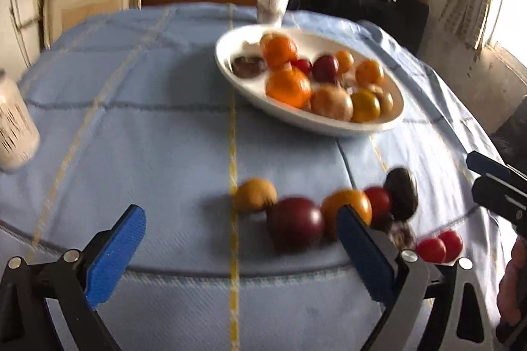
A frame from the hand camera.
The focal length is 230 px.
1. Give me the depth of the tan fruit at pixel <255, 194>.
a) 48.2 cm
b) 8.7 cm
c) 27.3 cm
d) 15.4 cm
d
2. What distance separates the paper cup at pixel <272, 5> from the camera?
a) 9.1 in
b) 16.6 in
b
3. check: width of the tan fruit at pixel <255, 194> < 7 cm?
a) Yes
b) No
a
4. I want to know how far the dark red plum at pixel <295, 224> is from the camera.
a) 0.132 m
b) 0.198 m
a
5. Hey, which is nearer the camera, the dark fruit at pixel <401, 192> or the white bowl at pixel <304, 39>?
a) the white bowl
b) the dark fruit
b
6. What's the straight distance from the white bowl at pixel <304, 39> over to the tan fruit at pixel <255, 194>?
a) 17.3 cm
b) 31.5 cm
b
